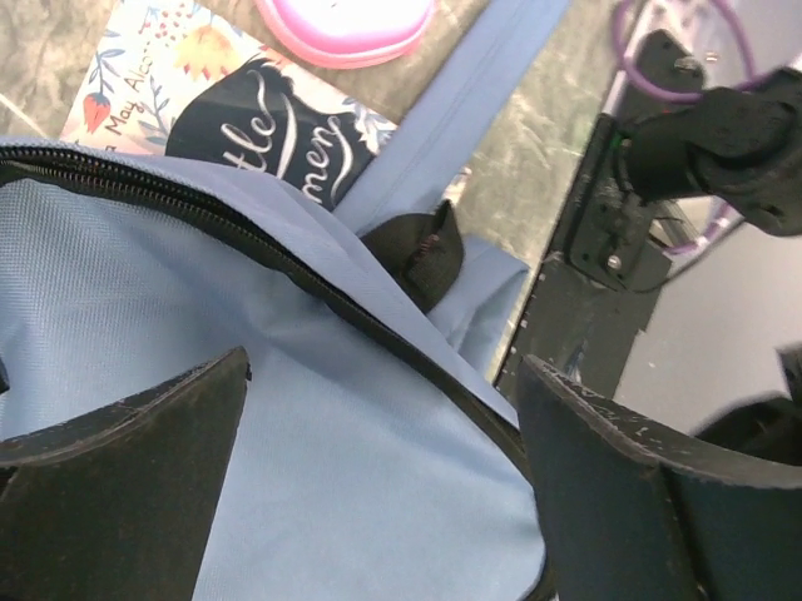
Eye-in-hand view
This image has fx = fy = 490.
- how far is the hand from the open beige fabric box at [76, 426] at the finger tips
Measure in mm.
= no open beige fabric box in this image
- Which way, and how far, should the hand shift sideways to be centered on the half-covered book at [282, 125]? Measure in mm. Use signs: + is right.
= -57
